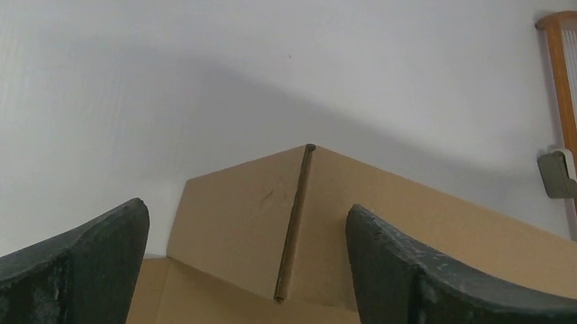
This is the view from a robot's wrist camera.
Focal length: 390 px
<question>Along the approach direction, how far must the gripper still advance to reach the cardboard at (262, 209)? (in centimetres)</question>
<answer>1.1 centimetres.</answer>
